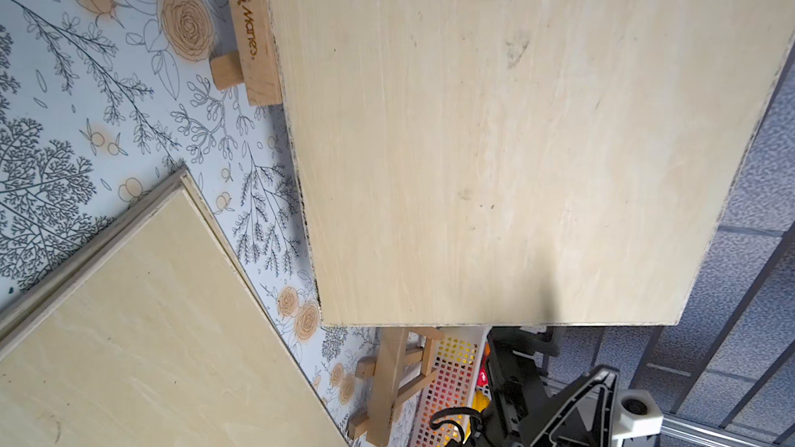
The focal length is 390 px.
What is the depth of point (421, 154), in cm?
27.0
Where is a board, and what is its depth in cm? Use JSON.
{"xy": [528, 88], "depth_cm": 24.0}
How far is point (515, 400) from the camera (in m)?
0.352
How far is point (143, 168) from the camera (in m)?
0.242
